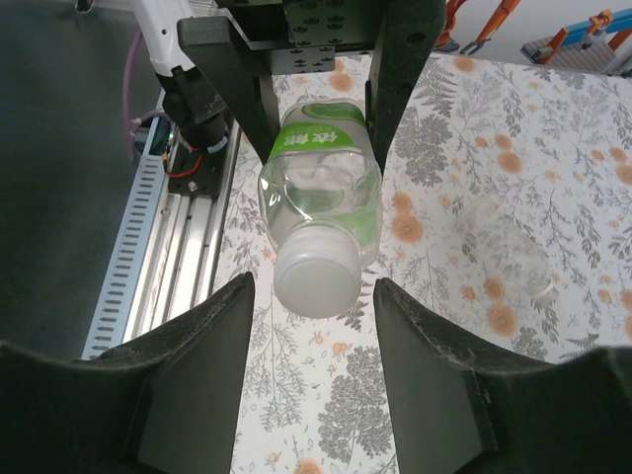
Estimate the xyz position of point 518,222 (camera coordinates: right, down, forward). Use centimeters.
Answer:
(30.0, -1.9, 57.6)

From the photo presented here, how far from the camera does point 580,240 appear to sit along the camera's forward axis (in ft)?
1.880

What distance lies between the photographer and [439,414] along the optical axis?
0.070 meters

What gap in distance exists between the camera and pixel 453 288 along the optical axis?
20.55 inches

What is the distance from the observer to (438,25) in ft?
0.470

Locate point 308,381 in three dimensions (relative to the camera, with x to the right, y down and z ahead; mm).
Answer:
(-11, 172, 456)

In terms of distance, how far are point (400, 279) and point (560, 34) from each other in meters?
0.608

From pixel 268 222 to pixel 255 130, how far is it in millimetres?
54

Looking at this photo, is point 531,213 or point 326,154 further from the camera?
point 531,213

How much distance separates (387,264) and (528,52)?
0.581 m

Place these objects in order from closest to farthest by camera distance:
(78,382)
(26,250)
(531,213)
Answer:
(78,382) < (26,250) < (531,213)

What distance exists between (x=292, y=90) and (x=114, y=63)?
29.4 cm

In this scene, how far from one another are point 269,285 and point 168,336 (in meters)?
0.415

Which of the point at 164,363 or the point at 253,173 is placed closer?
the point at 164,363

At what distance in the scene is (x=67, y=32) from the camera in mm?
644

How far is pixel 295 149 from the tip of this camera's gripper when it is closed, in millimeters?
65

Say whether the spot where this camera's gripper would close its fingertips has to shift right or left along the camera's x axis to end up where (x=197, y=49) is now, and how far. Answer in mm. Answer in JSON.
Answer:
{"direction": "left", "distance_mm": 45}

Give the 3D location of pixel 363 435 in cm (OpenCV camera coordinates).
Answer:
(5.2, 22.7, 43.8)

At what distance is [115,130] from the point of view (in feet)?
1.889

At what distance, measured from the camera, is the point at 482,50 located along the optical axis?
0.779m

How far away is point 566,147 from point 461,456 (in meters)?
0.725

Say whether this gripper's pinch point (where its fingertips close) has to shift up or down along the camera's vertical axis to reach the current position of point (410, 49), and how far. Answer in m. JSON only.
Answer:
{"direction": "up", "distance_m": 0.094}

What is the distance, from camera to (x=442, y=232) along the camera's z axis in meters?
0.556

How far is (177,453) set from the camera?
0.074 metres

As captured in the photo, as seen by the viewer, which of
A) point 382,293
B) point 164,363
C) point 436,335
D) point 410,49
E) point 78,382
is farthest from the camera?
point 410,49

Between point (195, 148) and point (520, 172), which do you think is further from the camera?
point (520, 172)

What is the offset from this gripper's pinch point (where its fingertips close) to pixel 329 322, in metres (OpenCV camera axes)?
(0.016, 0.090, 0.338)
